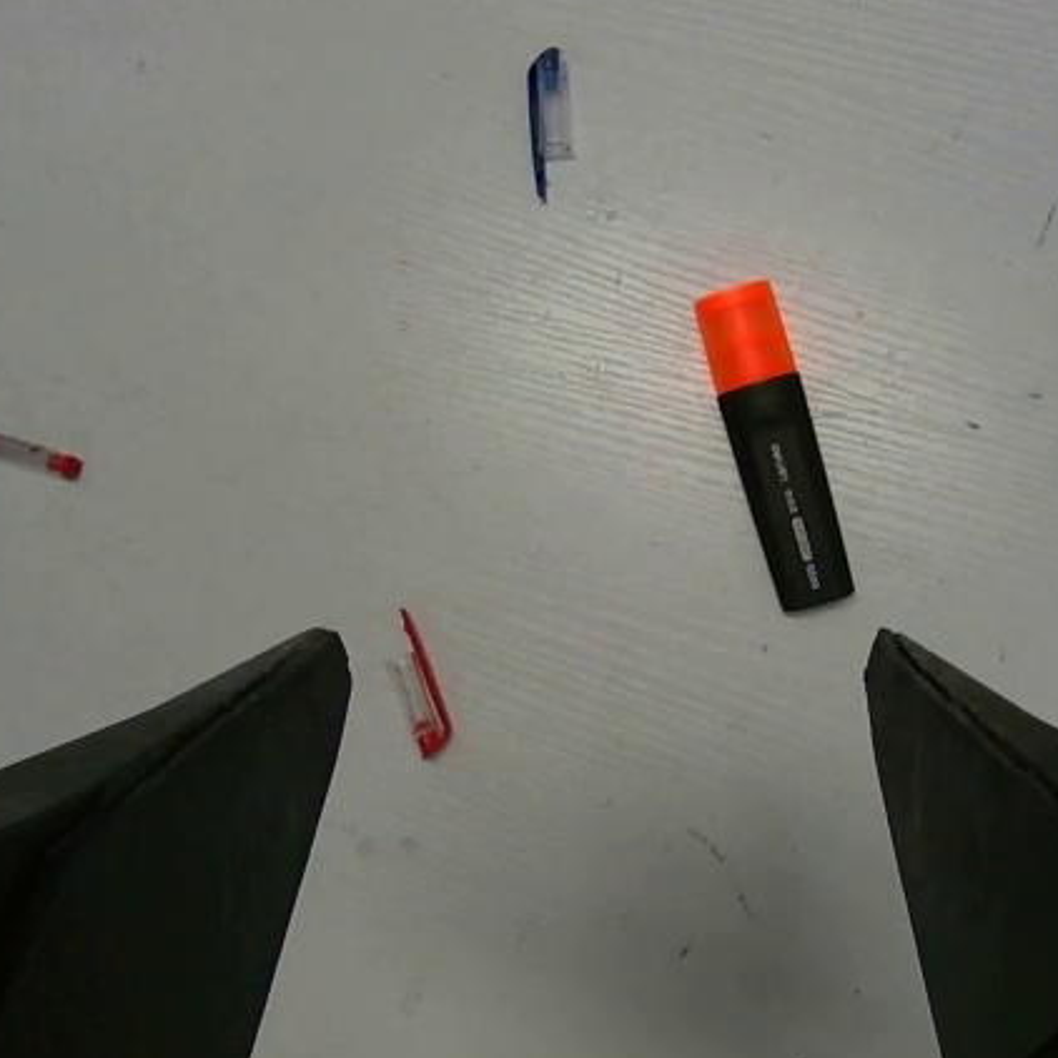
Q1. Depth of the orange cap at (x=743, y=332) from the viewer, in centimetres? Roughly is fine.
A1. Approximately 31 cm.

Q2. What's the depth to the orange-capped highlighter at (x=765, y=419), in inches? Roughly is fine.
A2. Close to 12 in.

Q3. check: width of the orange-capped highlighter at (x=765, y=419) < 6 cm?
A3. Yes.

